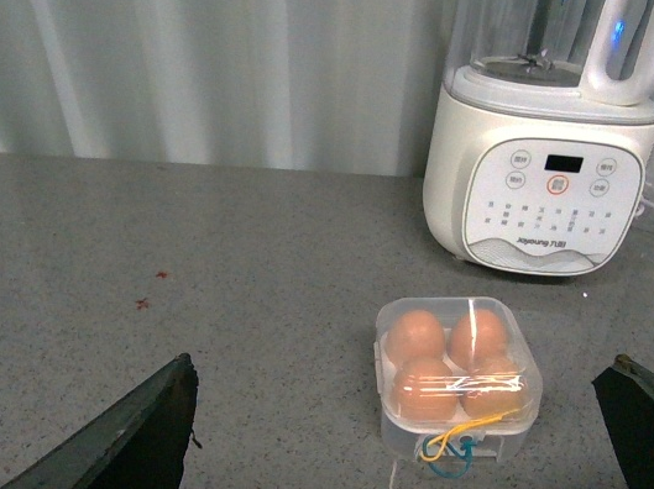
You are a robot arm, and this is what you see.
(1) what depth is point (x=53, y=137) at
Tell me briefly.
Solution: In this image, the depth of point (x=53, y=137) is roughly 29.5 inches.
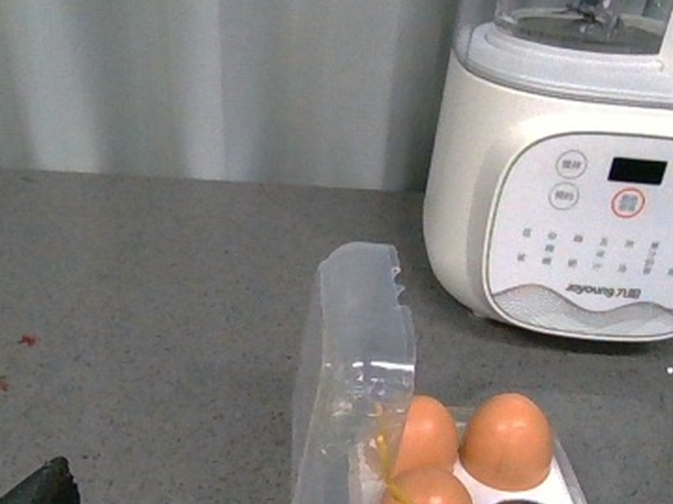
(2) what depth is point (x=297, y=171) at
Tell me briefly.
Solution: In this image, the depth of point (x=297, y=171) is roughly 29.1 inches.
